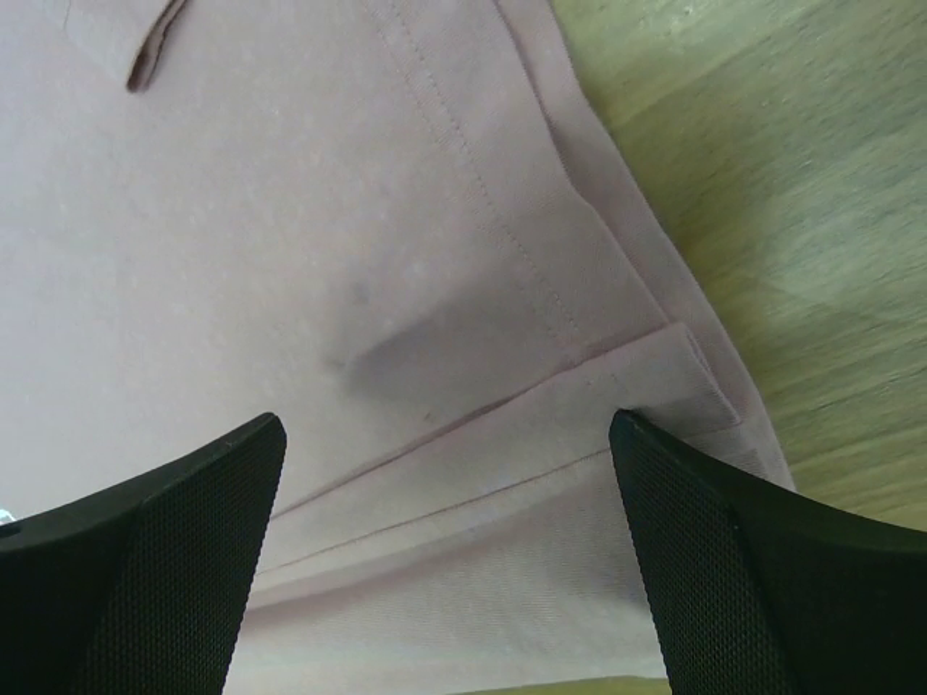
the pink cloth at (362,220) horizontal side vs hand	left
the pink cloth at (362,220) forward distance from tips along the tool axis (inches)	1.6
